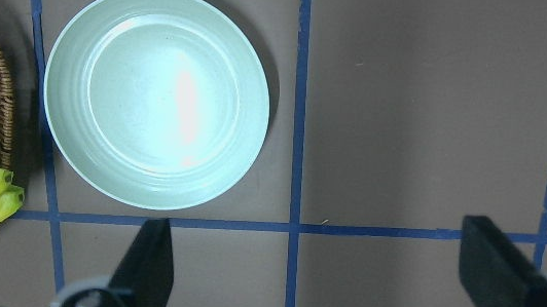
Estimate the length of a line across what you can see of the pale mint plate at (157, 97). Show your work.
Physical span ≈ 19.5 cm
Edge pixels: (44, 98), (269, 98)
Apparent span = 269 − 44 = 225 px
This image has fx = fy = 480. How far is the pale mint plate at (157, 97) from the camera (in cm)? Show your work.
Distance from the camera = focal length × physical span / apparent span = 480 × 19.5 / 225 = 41.6 cm
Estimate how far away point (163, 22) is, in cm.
41.0
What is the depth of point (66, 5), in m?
0.42
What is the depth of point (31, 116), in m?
0.45
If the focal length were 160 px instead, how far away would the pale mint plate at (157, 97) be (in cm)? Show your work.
Distance from the camera = focal length × physical span / apparent span = 160 × 19.5 / 225 = 13.9 cm
